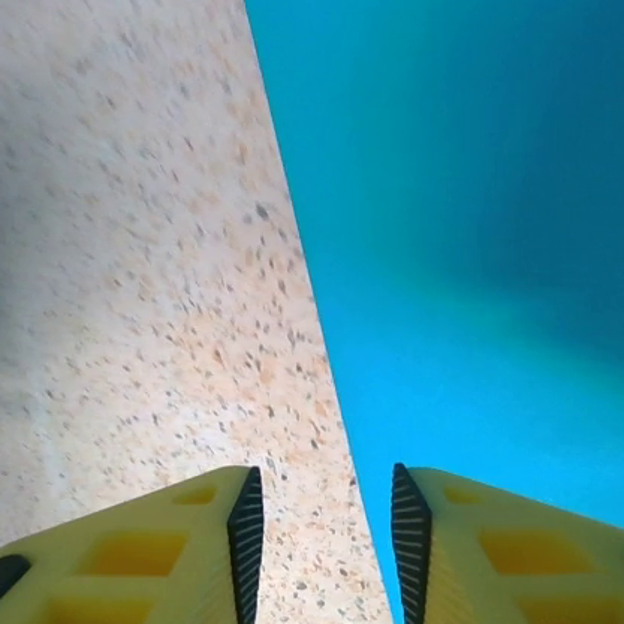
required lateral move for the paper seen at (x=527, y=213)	right
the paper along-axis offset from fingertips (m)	0.05
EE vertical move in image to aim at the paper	up
